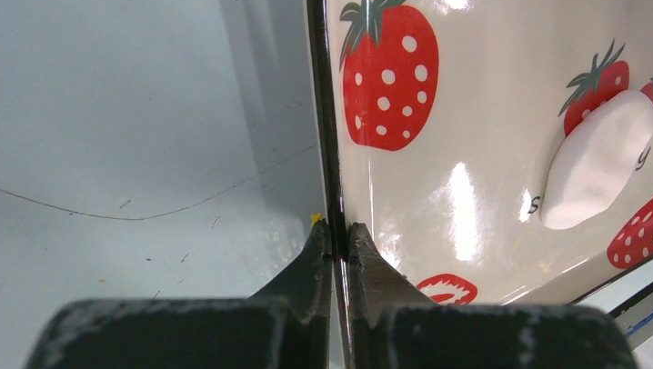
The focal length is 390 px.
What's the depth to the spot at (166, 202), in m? 0.127 m.
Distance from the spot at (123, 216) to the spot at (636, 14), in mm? 230 mm.
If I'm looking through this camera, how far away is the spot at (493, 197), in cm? 19.4 cm.
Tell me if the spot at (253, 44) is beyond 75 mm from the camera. Yep.
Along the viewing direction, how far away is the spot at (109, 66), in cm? 10.3 cm.
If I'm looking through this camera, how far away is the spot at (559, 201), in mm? 210 mm.
